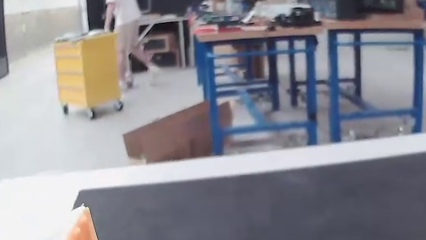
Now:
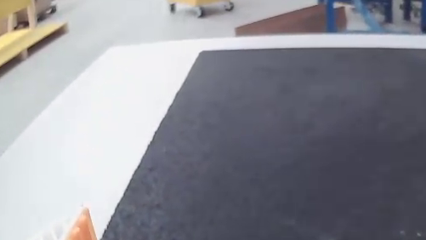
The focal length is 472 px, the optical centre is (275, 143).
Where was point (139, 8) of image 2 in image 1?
[34, 111]
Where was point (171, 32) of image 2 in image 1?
[65, 137]
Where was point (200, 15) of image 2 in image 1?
[92, 117]
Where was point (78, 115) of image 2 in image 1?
out of view
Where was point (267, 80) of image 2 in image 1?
[141, 225]
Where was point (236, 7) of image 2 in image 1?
[126, 106]
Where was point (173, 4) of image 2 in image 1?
[65, 106]
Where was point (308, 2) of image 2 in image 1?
[194, 97]
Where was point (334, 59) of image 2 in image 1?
[205, 192]
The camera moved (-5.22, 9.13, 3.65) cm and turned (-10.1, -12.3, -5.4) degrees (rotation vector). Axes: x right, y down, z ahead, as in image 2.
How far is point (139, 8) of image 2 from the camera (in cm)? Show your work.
Same point in image 1: (34, 111)
Lens distortion: too large to triangulate
Depth by eye ~ 485.9 cm
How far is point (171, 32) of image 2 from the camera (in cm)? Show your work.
Same point in image 1: (65, 137)
Lens distortion: too large to triangulate
Depth by eye ~ 375.6 cm
